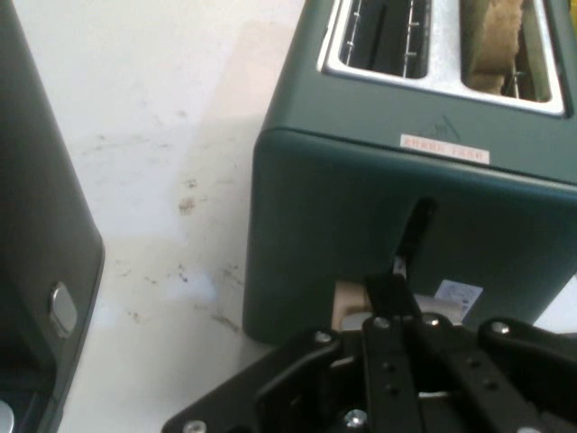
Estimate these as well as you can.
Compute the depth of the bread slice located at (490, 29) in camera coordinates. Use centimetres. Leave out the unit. 20.1
